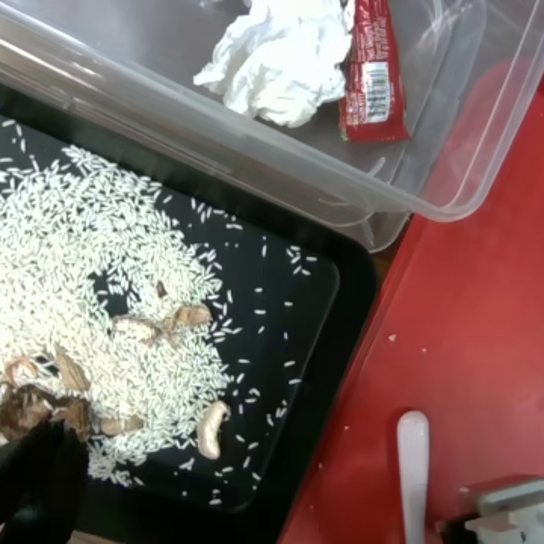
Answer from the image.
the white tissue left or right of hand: Left
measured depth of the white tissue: 26.1 cm
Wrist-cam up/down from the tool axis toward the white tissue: Up
